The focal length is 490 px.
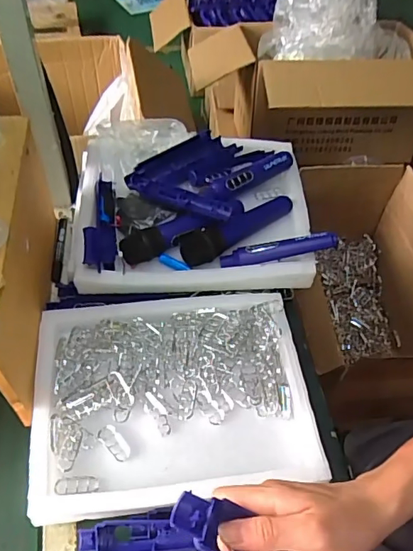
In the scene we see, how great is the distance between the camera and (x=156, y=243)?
0.72 m

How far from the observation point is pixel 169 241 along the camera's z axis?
735 mm

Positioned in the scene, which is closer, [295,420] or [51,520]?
[51,520]

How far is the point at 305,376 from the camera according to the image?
0.68 meters

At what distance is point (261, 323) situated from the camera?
706mm

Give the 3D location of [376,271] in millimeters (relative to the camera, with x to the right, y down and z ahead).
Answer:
(469, -9, 1354)

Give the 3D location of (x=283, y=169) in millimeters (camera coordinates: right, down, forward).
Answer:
(130, -175, 841)

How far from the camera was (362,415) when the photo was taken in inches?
42.62

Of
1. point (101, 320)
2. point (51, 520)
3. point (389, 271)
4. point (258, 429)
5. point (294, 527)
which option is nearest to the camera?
point (294, 527)

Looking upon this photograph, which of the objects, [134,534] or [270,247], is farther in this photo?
[270,247]

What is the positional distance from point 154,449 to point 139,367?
0.379ft

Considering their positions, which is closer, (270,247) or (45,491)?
(45,491)

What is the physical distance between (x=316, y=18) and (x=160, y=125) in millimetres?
978

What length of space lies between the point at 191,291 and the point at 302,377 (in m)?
0.21

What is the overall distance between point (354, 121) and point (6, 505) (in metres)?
1.40

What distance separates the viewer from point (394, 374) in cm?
94.8

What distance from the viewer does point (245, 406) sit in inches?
25.12

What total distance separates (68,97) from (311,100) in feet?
2.25

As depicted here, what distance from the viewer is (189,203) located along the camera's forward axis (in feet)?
2.48

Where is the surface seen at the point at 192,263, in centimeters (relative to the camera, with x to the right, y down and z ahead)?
(-2.0, -1.6, 72.9)

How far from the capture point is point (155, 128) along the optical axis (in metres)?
0.87

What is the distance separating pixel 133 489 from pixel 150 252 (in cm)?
33.0

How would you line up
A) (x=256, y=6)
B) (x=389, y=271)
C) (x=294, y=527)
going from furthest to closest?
(x=256, y=6)
(x=389, y=271)
(x=294, y=527)
